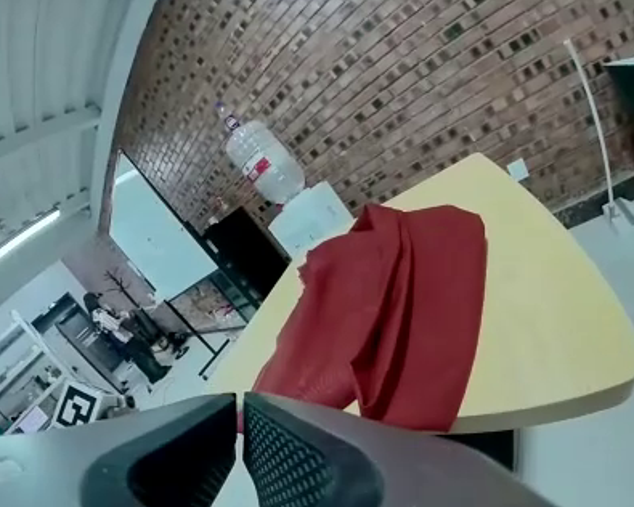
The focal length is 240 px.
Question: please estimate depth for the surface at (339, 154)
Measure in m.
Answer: 1.35 meters

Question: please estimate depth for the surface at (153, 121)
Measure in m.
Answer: 1.53 meters

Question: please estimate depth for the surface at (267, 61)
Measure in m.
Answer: 1.14 meters

